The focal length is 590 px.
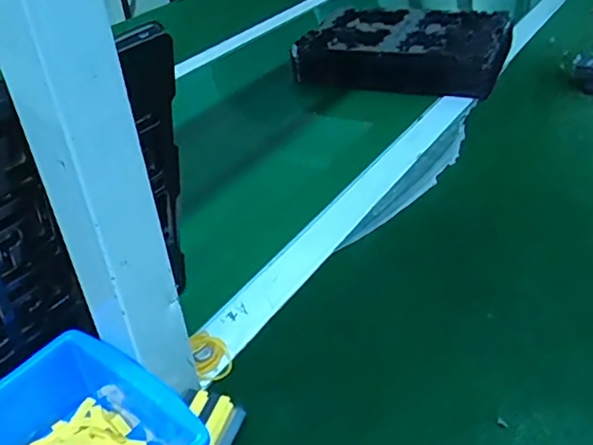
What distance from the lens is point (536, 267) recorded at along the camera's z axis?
52.4 centimetres

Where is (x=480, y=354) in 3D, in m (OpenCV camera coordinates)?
(0.139, 0.100, 0.450)

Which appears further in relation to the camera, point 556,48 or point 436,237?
point 556,48

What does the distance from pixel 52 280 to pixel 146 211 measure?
0.353 feet

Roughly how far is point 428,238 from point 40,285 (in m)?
0.35

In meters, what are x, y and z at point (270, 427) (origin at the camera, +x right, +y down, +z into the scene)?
(-0.017, 0.138, 0.403)

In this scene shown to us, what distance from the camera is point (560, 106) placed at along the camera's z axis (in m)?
0.74

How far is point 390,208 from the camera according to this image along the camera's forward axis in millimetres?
597

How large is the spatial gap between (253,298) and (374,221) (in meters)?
0.15

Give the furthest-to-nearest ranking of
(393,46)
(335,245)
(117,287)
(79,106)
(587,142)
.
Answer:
(393,46) → (587,142) → (335,245) → (117,287) → (79,106)

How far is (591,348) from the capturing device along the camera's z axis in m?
0.43

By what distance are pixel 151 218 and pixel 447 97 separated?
576 mm

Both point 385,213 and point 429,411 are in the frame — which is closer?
point 429,411

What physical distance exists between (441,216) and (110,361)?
1.181 ft

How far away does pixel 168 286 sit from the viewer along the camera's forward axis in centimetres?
37.1

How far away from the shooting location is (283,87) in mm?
919

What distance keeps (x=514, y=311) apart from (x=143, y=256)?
300mm

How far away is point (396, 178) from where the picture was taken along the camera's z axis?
647 millimetres

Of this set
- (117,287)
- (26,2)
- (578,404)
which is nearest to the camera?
(26,2)

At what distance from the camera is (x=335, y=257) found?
550mm

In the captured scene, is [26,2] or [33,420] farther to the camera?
[33,420]

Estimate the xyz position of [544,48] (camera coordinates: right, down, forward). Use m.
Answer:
(0.357, -0.249, 0.847)

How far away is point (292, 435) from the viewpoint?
0.40 meters
